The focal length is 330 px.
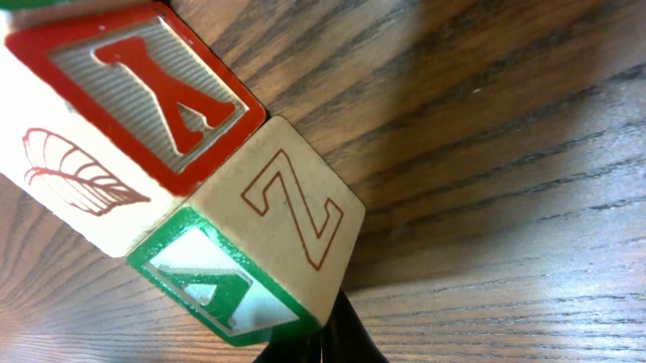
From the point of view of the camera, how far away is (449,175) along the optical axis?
2.52 inches

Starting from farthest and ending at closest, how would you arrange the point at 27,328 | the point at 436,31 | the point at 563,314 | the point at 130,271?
1. the point at 27,328
2. the point at 130,271
3. the point at 563,314
4. the point at 436,31

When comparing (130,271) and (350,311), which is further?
(130,271)

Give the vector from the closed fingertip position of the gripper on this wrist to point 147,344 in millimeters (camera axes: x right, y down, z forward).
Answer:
(-98, 59, 91)

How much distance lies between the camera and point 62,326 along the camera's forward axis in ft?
0.738

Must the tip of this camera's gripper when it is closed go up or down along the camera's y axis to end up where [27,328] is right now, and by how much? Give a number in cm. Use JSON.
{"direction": "down", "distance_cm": 8.5}

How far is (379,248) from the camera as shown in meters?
0.081

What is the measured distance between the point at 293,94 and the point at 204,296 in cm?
4.2

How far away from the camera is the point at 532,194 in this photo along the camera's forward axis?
0.198 ft

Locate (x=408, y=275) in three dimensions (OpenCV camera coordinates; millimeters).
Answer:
(23, 25, 84)

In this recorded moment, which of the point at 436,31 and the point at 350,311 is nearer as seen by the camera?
the point at 436,31

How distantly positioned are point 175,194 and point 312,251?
2.6 cm

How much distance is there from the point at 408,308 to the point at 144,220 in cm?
7.1

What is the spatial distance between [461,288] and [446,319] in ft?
0.045

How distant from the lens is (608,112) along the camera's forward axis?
4.9cm

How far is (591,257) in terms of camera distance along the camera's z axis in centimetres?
6.4

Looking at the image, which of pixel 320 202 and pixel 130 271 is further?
pixel 130 271

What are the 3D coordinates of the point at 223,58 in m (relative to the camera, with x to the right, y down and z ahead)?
(-0.019, -0.024, 0.065)

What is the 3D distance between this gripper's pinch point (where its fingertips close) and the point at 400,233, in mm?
35

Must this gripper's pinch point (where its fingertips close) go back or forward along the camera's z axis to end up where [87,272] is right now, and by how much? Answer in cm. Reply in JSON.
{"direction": "forward", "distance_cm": 6.0}

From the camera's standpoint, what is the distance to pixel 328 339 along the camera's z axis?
0.064 metres

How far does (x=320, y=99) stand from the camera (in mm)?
64

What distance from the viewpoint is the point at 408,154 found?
64 millimetres

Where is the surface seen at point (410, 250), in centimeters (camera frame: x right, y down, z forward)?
(2.2, 1.7, 7.8)

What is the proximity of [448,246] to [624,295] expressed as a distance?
0.035m

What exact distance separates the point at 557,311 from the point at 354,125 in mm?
63

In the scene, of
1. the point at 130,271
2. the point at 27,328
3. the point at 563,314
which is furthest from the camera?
the point at 27,328
